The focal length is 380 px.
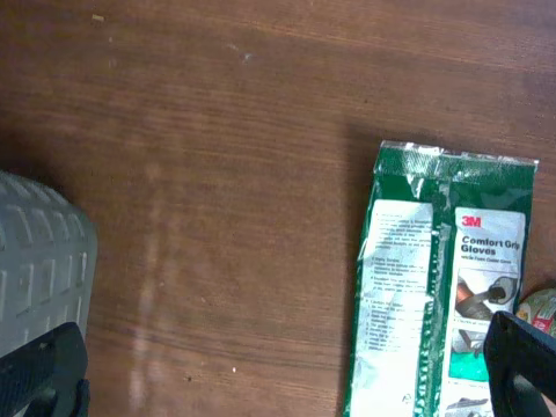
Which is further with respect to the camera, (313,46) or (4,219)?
(313,46)

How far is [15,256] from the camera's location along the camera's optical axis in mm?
177

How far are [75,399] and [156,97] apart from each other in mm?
263

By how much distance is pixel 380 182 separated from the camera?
29.1 centimetres

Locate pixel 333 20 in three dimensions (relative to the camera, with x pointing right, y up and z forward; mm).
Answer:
(45, 156, 310)

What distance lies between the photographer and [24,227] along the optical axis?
188 mm

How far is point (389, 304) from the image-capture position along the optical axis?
0.957 ft

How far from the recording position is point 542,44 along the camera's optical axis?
310 millimetres

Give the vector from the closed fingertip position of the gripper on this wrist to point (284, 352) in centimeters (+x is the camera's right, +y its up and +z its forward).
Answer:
(0.7, -8.4, 21.1)

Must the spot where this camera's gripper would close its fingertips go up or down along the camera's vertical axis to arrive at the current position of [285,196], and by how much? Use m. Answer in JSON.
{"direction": "up", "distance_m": 0.044}

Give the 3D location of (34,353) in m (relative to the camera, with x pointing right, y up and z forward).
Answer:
(-0.050, -0.030, 0.076)

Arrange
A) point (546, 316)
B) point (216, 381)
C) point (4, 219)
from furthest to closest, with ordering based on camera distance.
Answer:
point (216, 381)
point (546, 316)
point (4, 219)

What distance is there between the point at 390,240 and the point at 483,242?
0.238ft

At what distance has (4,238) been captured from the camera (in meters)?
0.170

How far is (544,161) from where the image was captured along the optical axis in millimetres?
308

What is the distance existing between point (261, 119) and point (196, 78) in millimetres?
64

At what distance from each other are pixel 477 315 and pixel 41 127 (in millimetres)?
382

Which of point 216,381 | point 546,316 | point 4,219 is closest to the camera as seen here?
point 4,219

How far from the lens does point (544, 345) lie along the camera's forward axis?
0.230ft

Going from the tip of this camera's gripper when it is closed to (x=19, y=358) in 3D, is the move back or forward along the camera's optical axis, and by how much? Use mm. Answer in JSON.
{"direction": "back", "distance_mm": 23}

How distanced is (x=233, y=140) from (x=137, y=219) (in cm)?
10.2

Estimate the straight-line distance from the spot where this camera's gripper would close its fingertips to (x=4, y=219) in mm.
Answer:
152

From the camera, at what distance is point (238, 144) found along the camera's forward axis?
0.308 metres

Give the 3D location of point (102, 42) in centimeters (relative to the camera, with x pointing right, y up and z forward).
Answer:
(-14.6, 13.8, 31.0)

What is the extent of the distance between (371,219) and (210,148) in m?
0.141

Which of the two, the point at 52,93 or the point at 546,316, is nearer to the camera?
the point at 546,316
